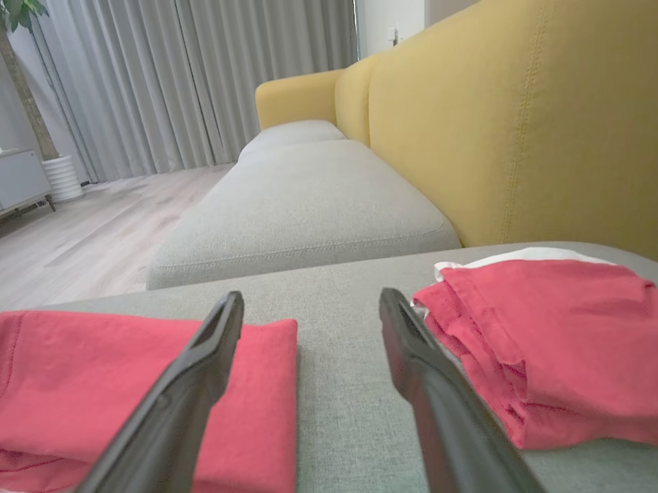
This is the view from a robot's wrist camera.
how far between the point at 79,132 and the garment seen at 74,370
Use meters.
4.087 meters

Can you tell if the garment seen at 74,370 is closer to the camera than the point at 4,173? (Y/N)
Y

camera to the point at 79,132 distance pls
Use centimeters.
328.9 centimeters

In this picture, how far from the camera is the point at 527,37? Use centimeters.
44.9 centimeters

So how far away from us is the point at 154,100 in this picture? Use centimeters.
325.9 centimeters

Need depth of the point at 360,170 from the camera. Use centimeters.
86.0 centimeters

